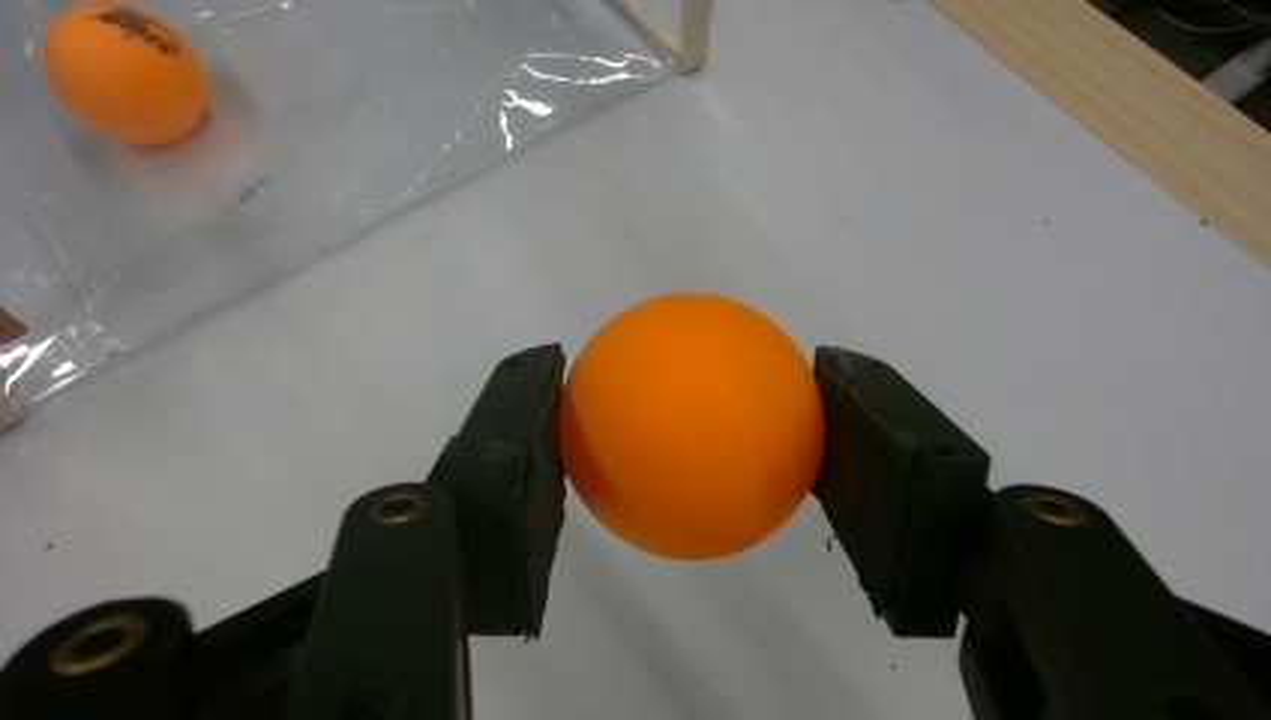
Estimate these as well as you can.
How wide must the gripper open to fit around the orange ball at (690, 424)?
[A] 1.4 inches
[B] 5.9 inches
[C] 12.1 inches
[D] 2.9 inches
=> A
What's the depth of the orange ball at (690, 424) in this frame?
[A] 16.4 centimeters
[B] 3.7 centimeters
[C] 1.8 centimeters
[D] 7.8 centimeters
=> D
